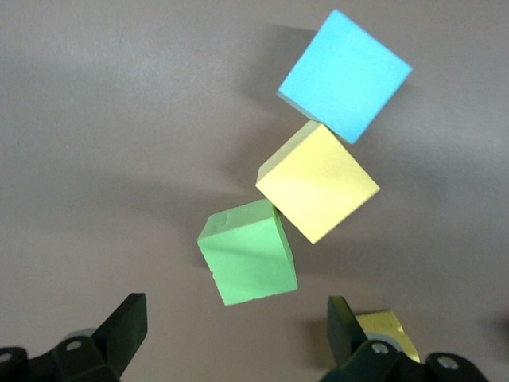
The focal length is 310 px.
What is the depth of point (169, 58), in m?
0.252
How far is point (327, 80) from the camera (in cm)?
19.3
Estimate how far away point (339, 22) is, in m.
0.184
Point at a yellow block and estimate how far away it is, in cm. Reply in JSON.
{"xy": [318, 181], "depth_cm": 20.8}
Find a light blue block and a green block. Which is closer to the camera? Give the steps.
Light blue block: pixel (345, 73), depth ≈ 19.1 cm
Green block: pixel (247, 251), depth ≈ 22.7 cm
Compare the depths: 19.1 < 22.7
Answer: light blue block
